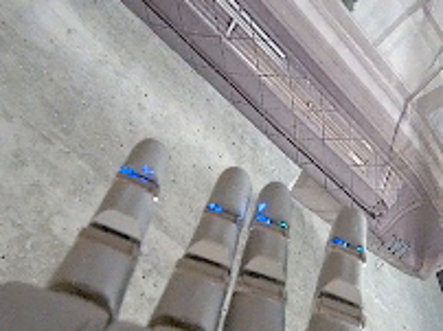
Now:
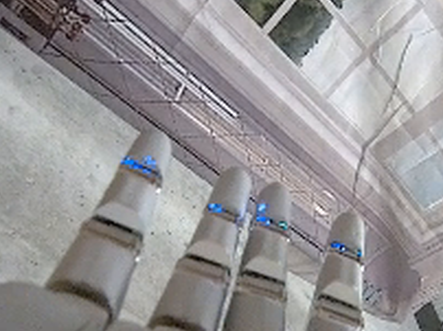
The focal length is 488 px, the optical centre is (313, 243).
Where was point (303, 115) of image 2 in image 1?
[350, 61]
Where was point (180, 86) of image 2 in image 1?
[232, 22]
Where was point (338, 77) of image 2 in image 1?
[389, 26]
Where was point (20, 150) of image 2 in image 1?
[77, 72]
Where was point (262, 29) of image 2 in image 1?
out of view
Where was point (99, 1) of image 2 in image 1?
out of view
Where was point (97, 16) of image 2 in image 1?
out of view
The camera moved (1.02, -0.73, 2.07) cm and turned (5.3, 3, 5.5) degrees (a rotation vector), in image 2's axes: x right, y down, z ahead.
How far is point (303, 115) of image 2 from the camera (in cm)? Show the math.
Same point in image 1: (350, 61)
Lens distortion: small, but non-square pixels can throw off triangulation
Estimated depth ~ 71.3 cm
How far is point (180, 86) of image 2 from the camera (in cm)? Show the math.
Same point in image 1: (232, 22)
Lens distortion: small, but non-square pixels can throw off triangulation
Estimated depth ~ 64.2 cm
